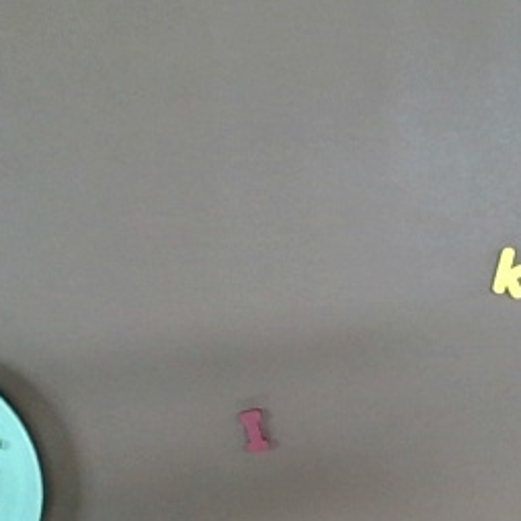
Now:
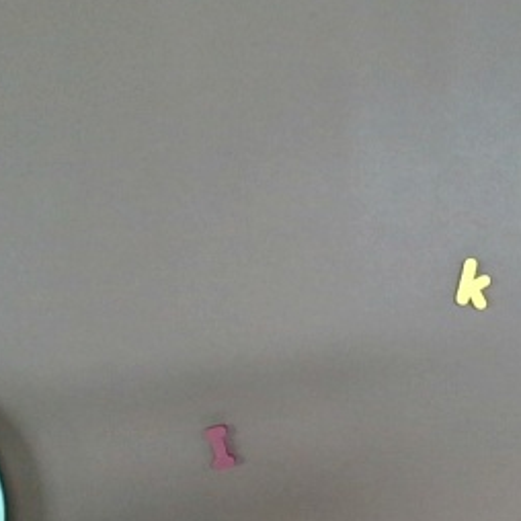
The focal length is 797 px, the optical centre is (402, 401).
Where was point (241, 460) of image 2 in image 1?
[274, 444]
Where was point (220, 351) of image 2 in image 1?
[256, 336]
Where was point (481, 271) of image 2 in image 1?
[518, 260]
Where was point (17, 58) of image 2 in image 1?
[59, 40]
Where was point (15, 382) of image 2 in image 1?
[53, 363]
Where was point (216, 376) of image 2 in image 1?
[252, 360]
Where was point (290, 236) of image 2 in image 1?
[328, 223]
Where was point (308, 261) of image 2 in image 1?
[345, 247]
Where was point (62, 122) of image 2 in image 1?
[103, 104]
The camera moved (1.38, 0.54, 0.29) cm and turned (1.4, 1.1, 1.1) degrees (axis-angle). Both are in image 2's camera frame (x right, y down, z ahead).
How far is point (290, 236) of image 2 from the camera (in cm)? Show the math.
In image 1: (328, 223)
Lens distortion: small
With the camera's turn undone = (328, 223) rotated by (-1.4, -1.1, -1.1) degrees = (310, 245)
Parallax in x = 310 − 290 = 20 px
Pixels from centre = 310 − 402 = -92 px
Depth = (focal length × move right − pixels from centre × move ahead) / parallax = (797 × 1.38 − (-92) × 0.29) / 20 = (1099.86 − (-26.68)) / 20 = 1126.54 / 20 = 56.3 cm
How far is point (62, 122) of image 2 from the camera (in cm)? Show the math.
In image 1: (103, 104)
Lens distortion: small
With the camera's turn undone = (103, 104) rotated by (-1.4, -1.1, -1.1) degrees = (83, 130)
Parallax in x = 83 − 62 = 21 px
Pixels from centre = 83 − 402 = -319 px
Depth = (focal length × move right − pixels from centre × move ahead) / parallax = (797 × 1.38 − (-319) × 0.29) / 21 = (1099.86 − (-92.51)) / 21 = 1192.37 / 21 = 56.8 cm
